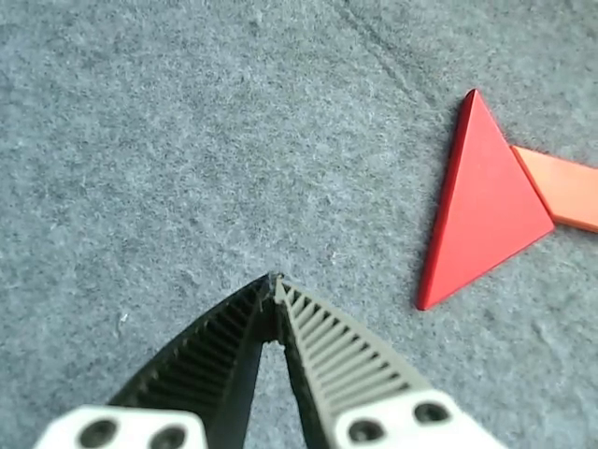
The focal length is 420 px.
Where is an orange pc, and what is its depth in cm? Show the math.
Pixel: (560, 187)
Endpoints: (548, 211), (562, 159)
Span in pixels = √((562 − 548)² + (211 − 159)²) = 54 px
Physical span ≈ 2.4 cm
Distance = focal length × physical span ÷ span in pixels = 420 × 2.4 ÷ 54 = 18.7 cm
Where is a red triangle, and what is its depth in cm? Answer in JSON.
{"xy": [481, 206], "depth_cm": 17.2}
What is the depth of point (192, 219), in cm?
16.7
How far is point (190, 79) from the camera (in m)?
0.17
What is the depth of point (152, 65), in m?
0.17
